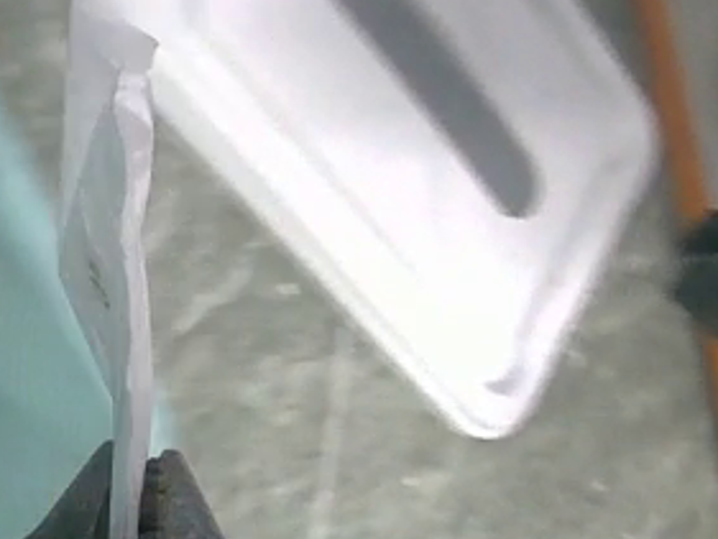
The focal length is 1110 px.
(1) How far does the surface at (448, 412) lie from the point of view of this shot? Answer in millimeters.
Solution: 508 mm
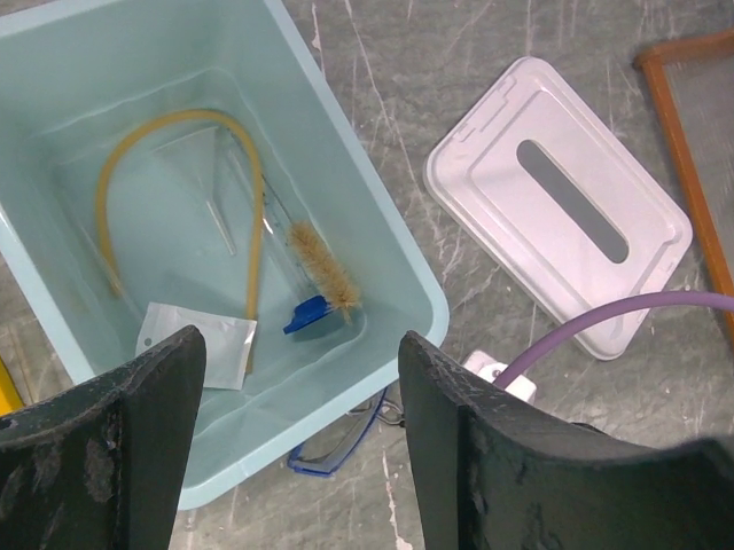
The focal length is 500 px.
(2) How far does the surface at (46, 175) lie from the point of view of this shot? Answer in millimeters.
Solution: 373 mm
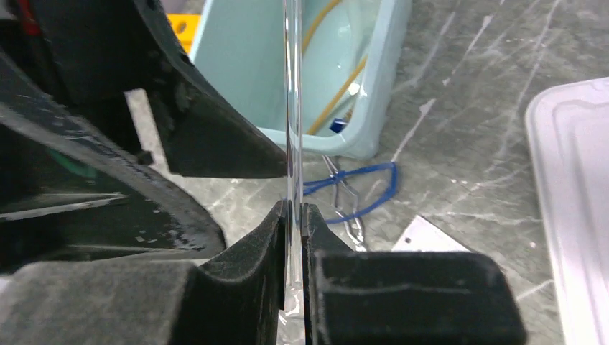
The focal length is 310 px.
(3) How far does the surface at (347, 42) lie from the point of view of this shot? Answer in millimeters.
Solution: 423 mm
